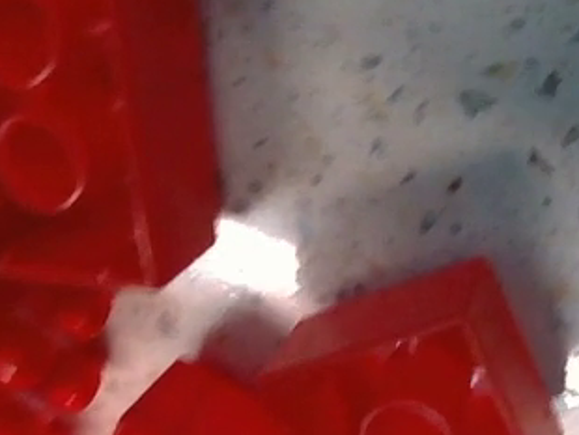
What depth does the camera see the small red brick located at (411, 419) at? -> Roughly 9.3 centimetres from the viewpoint.
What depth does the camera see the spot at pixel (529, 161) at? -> Roughly 9.7 centimetres from the viewpoint.
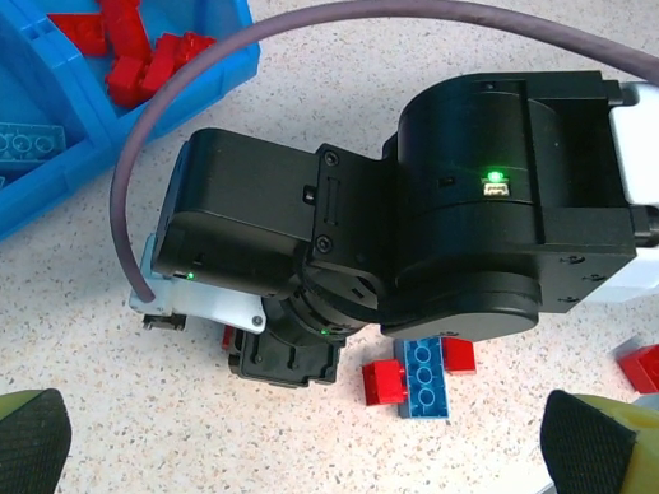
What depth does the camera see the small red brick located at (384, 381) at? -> Roughly 37.2 centimetres from the viewpoint.
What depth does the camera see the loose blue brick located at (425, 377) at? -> Roughly 39.4 centimetres from the viewpoint.
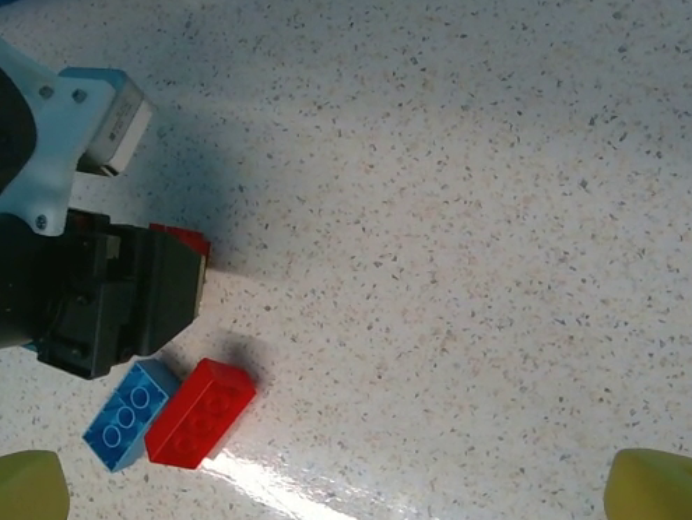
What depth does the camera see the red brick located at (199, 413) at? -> Roughly 29.7 centimetres from the viewpoint.
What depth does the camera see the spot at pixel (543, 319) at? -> Roughly 27.4 centimetres from the viewpoint.
